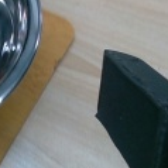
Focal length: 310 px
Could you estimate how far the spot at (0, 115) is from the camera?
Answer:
Roughly 17.0cm
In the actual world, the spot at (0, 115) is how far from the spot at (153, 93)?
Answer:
Roughly 11.0cm
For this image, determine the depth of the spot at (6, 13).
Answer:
Roughly 16.4cm
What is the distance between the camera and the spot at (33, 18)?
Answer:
Roughly 14.9cm
